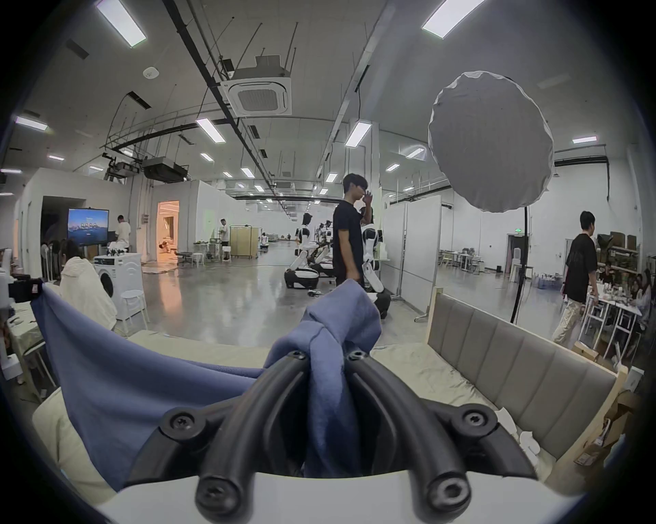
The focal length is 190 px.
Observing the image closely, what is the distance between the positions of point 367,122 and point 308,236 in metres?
2.648

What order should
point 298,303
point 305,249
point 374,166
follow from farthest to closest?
point 374,166, point 305,249, point 298,303

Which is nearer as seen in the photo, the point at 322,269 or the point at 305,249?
the point at 305,249

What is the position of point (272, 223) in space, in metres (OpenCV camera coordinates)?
(-2.327, -1.622, 7.840)

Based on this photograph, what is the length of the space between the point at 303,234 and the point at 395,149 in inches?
231.35

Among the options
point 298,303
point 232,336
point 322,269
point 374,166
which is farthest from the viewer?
point 374,166

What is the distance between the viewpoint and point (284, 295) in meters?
3.615

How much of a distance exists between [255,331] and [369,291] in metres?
1.669

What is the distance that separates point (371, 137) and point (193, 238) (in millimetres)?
7368

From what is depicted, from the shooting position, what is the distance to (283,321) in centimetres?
249.5

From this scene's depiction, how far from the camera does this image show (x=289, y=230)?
803.4 cm

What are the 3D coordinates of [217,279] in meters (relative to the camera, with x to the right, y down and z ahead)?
(-2.744, 0.438, 4.346)

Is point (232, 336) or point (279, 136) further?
point (279, 136)

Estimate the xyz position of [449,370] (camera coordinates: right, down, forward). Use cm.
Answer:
(64.4, 57.2, 79.3)

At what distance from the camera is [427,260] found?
104.04 inches

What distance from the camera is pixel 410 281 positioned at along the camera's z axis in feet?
10.309

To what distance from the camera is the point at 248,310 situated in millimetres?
2754

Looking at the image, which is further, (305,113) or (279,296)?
(305,113)

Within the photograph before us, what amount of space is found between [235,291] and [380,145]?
7180 millimetres

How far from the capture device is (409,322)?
2.528 m

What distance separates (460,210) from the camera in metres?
9.103

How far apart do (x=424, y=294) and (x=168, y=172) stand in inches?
317.46

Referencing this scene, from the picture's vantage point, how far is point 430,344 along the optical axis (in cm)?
107.5
